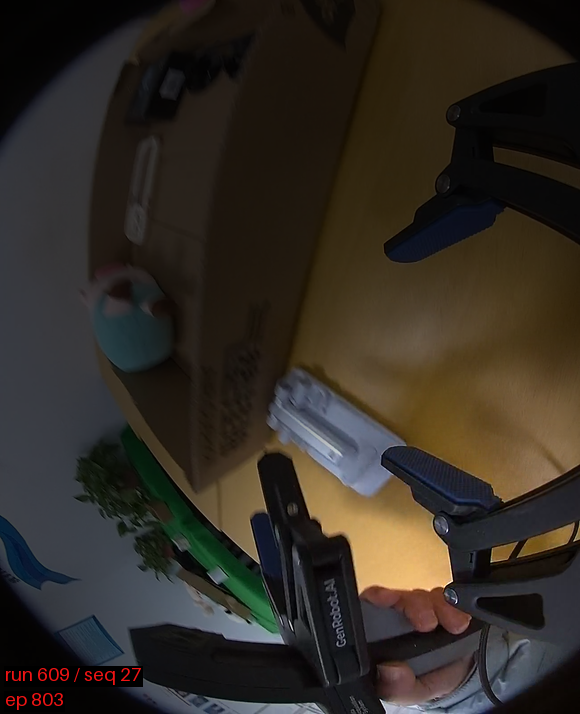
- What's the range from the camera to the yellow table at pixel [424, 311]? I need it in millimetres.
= 143
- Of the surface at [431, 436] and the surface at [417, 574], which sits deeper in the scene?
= surface at [417, 574]
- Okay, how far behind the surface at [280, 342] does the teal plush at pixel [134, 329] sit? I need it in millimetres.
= 42
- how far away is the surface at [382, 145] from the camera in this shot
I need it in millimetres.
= 121
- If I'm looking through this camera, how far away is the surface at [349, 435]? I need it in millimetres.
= 183
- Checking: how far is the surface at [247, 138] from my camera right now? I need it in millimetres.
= 85
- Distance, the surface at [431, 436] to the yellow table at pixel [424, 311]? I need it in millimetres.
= 81
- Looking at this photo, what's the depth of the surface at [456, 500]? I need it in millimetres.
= 65
